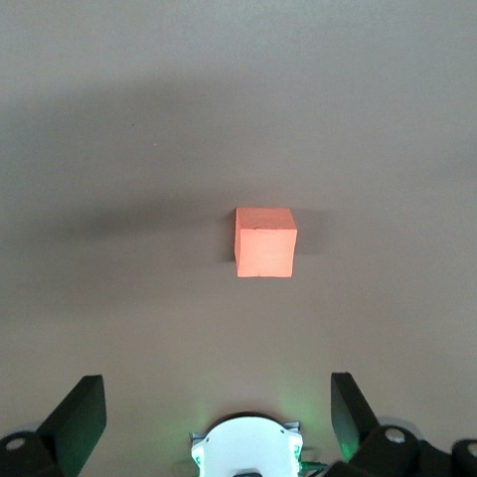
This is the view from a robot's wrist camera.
(1) Could you tell me the width of the small matte orange foam cube located at (264, 231), in cm? No need to be exact. Leave out the unit.
Solution: 6
(2) From where this photo was taken, how far away is the small matte orange foam cube located at (264, 231), in cm? No need to be exact. Leave out the unit.
Solution: 40
